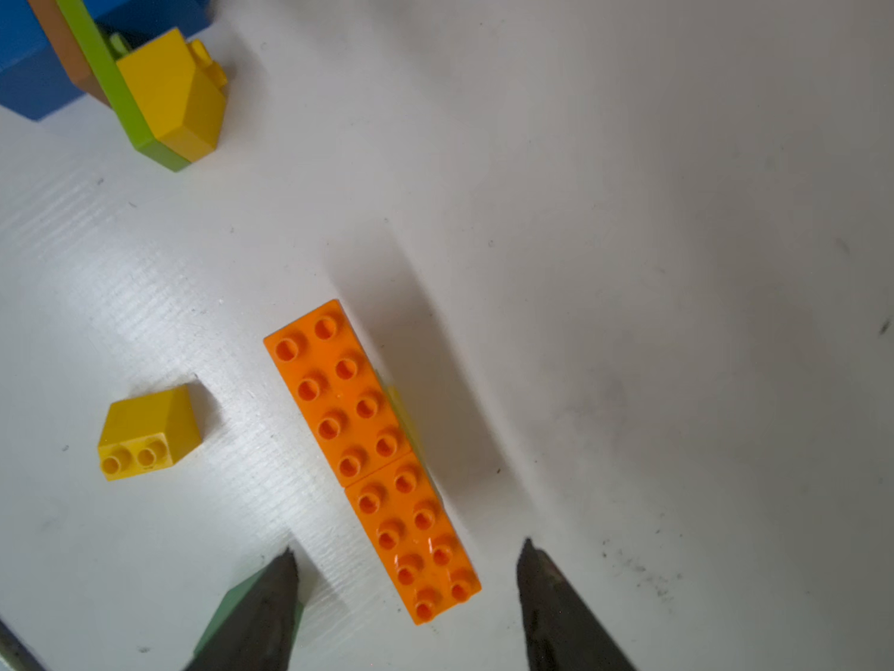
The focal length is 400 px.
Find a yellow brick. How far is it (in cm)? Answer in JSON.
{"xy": [149, 438], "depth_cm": 18.2}
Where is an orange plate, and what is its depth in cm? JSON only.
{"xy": [395, 500], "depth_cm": 16.1}
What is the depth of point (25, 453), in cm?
20.7
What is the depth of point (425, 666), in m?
0.24
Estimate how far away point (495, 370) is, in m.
0.22
